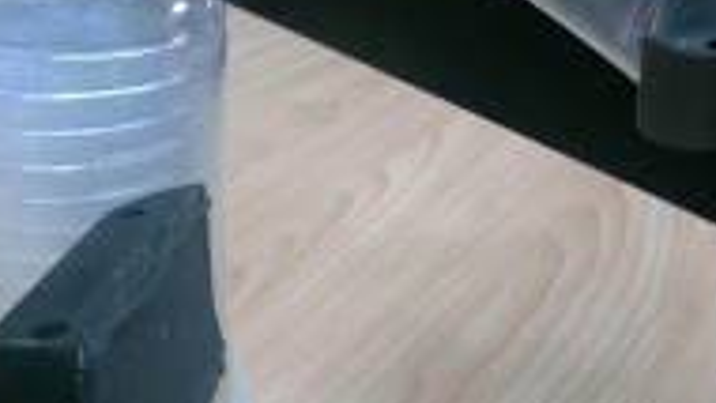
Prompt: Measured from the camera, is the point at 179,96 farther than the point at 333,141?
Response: no

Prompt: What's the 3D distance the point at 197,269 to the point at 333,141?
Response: Best guess: 37.5 centimeters.

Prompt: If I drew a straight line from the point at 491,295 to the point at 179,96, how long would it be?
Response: They're about 27.7 centimeters apart.

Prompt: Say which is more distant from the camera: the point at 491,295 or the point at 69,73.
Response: the point at 491,295

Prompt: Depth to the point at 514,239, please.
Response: The camera is 41.7 centimeters from the point at 514,239.

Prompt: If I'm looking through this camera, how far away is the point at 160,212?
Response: Maybe 10.5 centimeters.

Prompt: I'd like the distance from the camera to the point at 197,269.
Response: I'd estimate 9.6 centimeters.

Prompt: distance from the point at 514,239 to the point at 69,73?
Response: I get 33.3 centimeters.

